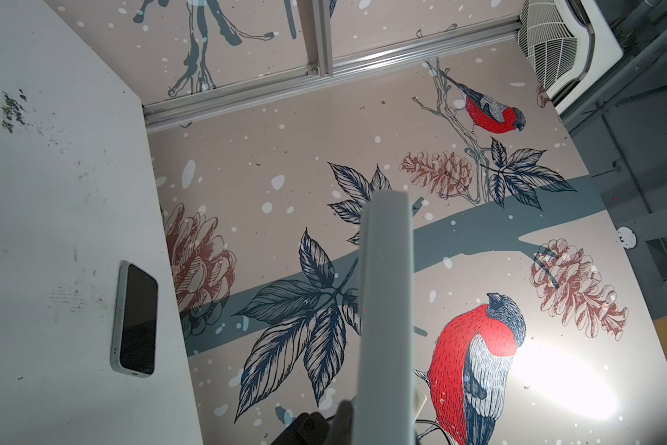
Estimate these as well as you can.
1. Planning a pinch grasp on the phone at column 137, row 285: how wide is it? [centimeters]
about 6.4 cm
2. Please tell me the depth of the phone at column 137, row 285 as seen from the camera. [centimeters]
about 47.4 cm
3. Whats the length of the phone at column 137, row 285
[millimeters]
about 150 mm
